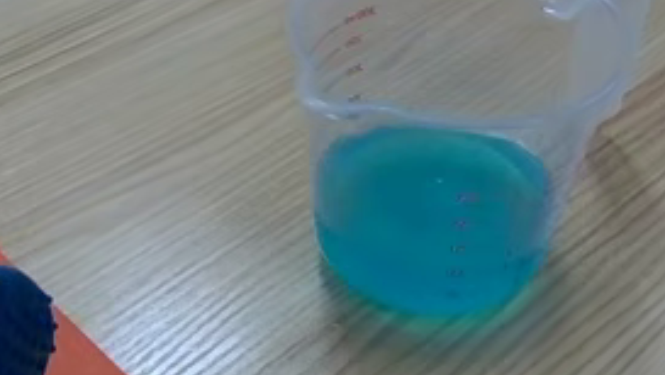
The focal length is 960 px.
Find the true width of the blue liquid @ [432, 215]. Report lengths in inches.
~2.7 inches.

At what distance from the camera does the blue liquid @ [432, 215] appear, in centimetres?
~27.0 centimetres.

